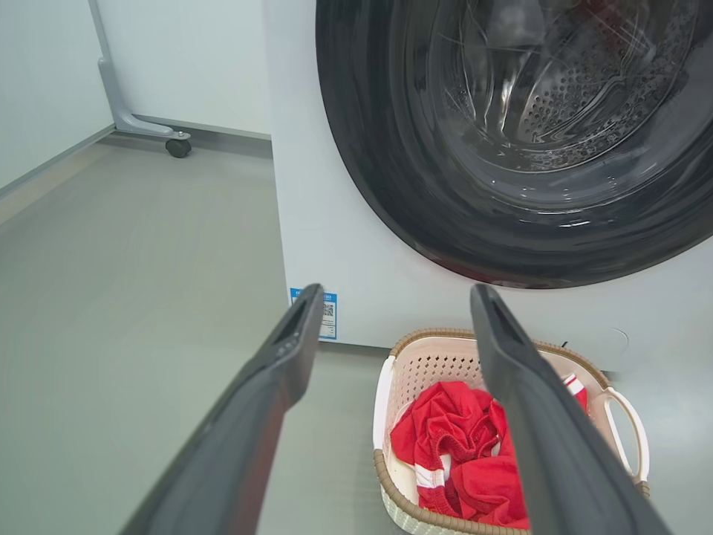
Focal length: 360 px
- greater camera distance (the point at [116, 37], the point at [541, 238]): the point at [116, 37]
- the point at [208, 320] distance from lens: 67.3 cm
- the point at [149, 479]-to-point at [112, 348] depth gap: 15.2 cm
